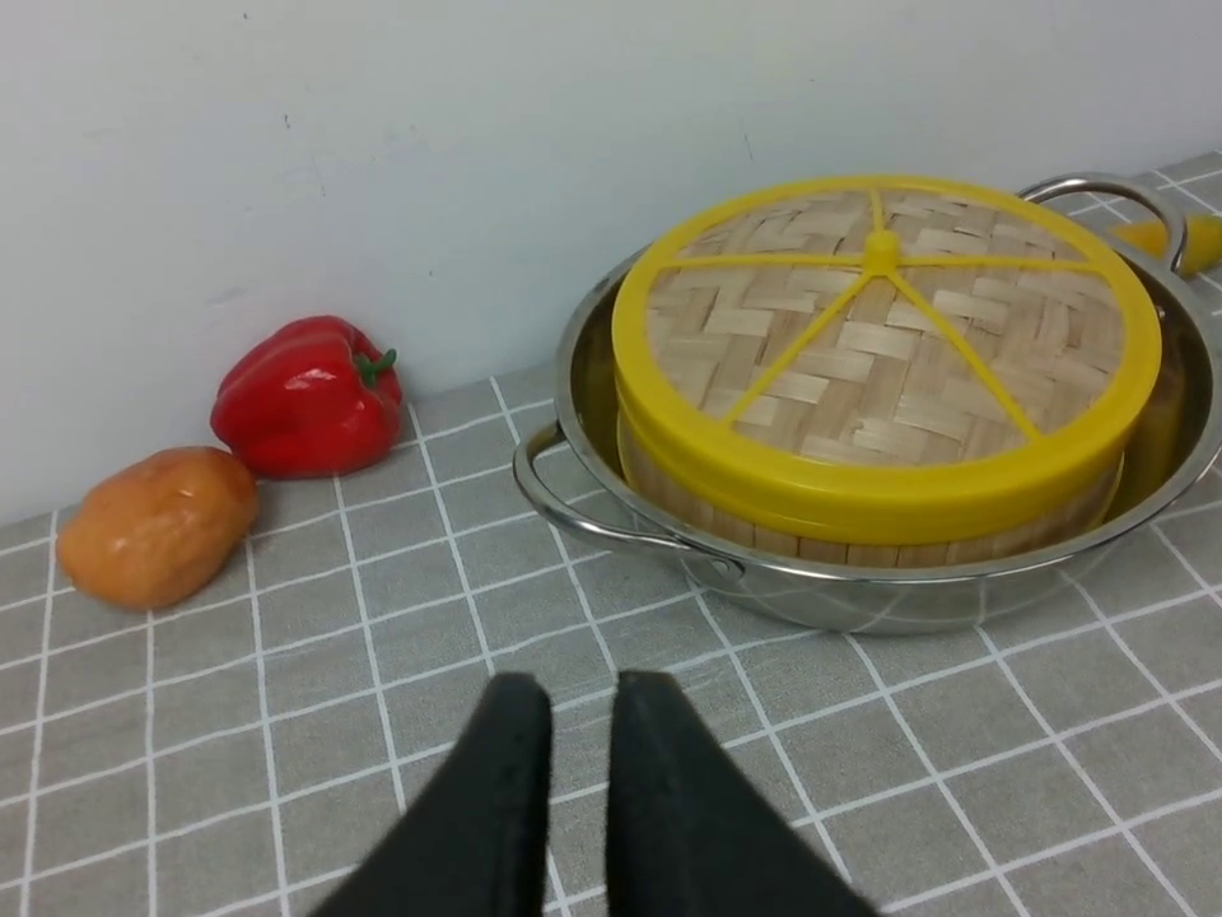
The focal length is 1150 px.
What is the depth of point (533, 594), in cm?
50.3
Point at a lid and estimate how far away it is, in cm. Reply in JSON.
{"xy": [886, 335], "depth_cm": 44.5}
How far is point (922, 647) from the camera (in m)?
0.452
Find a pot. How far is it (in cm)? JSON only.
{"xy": [863, 600], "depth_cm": 42.1}
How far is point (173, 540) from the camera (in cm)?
50.3
